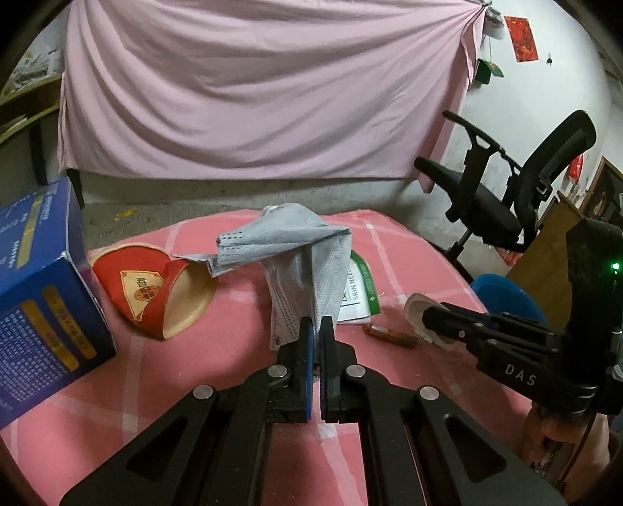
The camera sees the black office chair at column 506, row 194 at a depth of 0.759 m.
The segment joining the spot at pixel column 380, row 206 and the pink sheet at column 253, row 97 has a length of 0.835 m.
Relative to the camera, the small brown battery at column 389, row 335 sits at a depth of 0.167 m.
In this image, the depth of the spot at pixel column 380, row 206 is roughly 1.220 m.
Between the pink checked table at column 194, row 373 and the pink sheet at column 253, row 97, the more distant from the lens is the pink sheet.
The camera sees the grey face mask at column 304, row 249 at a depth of 0.132 m.
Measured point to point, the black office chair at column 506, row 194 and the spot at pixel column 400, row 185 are 0.556 m apart.
